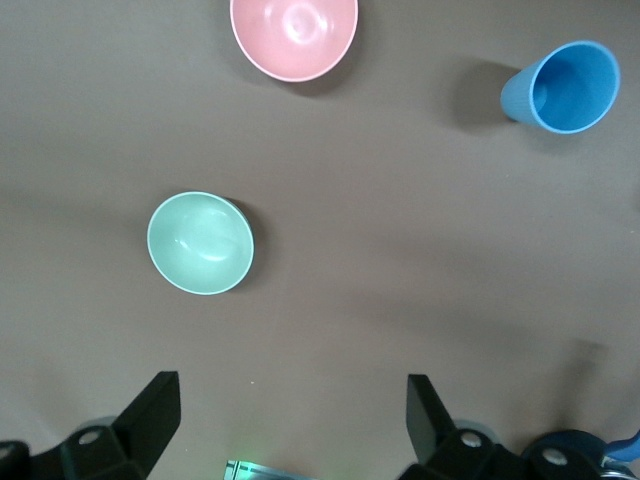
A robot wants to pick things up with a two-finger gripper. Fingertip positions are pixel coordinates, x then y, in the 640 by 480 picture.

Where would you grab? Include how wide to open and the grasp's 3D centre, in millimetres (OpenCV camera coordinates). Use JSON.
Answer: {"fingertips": [[498, 88], [542, 88]], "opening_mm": 45, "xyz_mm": [207, -160, 401]}

